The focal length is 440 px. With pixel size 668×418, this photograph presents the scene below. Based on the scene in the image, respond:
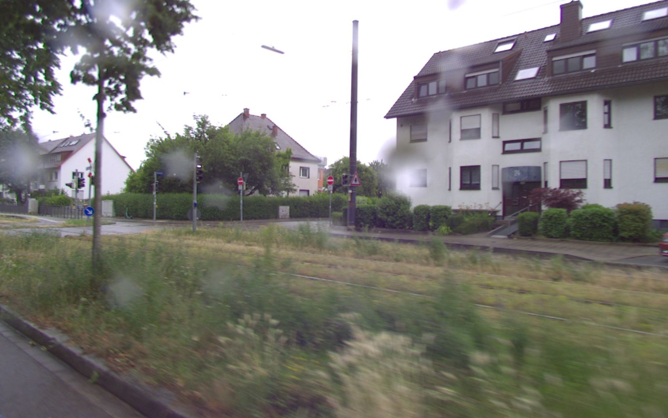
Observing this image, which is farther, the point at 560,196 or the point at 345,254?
the point at 560,196

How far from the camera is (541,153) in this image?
74.0 feet

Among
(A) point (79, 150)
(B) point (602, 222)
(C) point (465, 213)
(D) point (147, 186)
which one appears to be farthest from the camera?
(A) point (79, 150)

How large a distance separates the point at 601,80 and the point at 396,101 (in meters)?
11.9

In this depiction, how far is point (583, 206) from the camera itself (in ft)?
66.0

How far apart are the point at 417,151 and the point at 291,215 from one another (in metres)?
14.6

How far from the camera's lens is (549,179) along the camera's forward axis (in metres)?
21.9

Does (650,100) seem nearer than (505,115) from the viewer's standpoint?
Yes

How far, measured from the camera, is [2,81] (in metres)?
10.7

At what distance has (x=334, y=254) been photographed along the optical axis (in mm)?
12998

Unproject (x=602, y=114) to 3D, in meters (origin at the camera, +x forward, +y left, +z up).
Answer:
(20.43, -12.50, 4.26)

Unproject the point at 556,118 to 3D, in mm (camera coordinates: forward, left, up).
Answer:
(21574, -10932, 4319)

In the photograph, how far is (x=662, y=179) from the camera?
64.1ft

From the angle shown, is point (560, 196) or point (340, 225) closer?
point (560, 196)

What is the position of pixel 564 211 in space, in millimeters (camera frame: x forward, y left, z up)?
(17733, -9213, -94)

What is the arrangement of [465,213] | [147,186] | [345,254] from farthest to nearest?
[147,186], [465,213], [345,254]

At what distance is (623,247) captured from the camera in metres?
16.7

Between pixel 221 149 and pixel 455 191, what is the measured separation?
61.9ft

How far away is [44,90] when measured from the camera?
11.6 m

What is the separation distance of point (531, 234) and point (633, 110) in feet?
25.9

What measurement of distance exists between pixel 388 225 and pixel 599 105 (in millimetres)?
11313

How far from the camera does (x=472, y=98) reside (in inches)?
962

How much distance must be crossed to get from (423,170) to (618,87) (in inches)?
428
